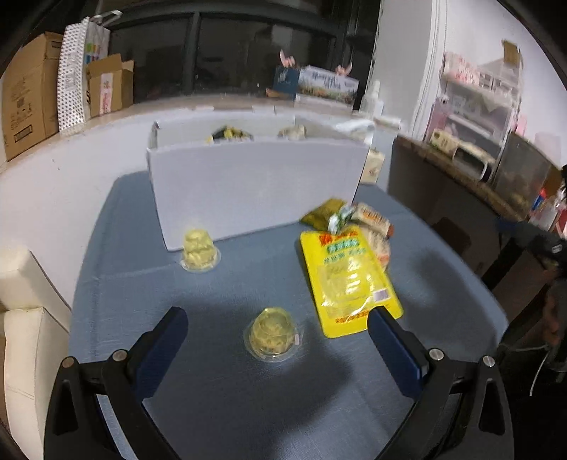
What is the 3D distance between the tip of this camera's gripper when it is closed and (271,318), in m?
0.04

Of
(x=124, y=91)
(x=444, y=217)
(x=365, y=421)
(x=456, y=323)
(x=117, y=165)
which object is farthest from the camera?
(x=444, y=217)

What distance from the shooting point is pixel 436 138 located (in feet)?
1.95

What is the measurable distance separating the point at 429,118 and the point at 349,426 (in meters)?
0.98

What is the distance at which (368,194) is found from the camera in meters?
0.42

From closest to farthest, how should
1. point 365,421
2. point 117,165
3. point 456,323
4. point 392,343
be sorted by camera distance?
point 392,343 < point 365,421 < point 456,323 < point 117,165

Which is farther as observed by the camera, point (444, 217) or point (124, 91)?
point (444, 217)

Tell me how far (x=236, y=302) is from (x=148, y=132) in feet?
1.30

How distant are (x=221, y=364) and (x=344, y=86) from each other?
1.01 meters

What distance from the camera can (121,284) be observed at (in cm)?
18.6

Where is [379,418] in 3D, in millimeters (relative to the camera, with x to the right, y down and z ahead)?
(83, 143, 122)

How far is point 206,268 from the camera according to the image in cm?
22.3

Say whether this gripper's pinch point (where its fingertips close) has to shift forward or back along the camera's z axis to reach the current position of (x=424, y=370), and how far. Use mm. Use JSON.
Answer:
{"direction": "back", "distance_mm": 75}

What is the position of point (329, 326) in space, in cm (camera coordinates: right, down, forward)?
(4.6, 7.5, 18.8)

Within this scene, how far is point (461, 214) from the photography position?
941 mm

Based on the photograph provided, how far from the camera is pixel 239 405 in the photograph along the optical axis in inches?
5.02

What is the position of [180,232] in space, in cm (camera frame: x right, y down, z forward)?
(-10.9, -1.4, 22.4)

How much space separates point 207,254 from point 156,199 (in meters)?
0.08

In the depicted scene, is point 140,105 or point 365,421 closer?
point 365,421

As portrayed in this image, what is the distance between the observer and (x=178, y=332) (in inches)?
3.60

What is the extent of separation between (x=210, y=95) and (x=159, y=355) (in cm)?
92.1

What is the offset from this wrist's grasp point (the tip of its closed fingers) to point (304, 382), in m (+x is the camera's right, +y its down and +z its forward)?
(0.021, 0.075, 0.017)

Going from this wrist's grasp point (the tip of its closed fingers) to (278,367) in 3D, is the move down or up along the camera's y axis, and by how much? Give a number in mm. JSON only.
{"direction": "down", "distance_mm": 64}

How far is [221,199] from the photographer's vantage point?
8.80 inches

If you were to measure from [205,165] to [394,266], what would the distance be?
260 millimetres

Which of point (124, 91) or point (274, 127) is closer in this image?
point (274, 127)

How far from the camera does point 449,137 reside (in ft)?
1.77
